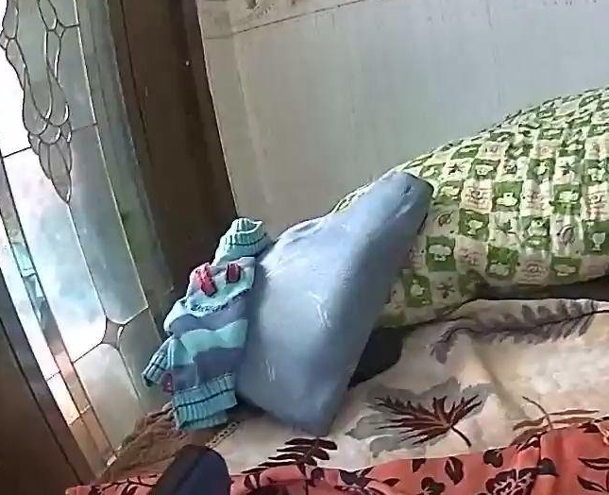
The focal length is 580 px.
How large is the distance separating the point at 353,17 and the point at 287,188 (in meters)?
0.437

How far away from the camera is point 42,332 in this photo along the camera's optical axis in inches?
37.16

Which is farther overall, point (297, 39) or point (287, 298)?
point (297, 39)

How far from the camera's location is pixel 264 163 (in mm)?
1399

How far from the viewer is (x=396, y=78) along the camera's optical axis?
1137mm

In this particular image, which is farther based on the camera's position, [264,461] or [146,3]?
[146,3]

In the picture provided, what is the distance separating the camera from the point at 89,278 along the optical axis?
41.29 inches

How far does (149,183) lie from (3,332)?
441mm

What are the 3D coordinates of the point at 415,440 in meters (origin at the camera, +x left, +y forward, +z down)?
(-0.108, 0.559, 0.197)

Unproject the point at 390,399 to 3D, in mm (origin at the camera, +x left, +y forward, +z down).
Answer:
(-95, 641, 173)

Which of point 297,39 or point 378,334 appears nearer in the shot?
point 378,334

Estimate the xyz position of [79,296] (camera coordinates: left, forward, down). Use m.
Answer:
(0.426, 1.025, 0.082)

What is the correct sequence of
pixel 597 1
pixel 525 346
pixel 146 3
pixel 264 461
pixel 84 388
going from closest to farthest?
pixel 264 461 → pixel 525 346 → pixel 597 1 → pixel 84 388 → pixel 146 3

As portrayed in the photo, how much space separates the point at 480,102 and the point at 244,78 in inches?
22.47

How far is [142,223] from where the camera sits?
3.807 ft

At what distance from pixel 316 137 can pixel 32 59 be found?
0.650 metres

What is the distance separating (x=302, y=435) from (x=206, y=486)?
538 mm

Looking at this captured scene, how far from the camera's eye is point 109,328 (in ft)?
3.548

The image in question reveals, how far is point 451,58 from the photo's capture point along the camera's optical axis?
41.68 inches

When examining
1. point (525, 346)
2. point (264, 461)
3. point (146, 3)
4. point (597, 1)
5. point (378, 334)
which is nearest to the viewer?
point (264, 461)

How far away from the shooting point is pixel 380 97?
3.851 ft

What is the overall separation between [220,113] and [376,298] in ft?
2.548

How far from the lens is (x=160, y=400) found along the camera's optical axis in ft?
3.857
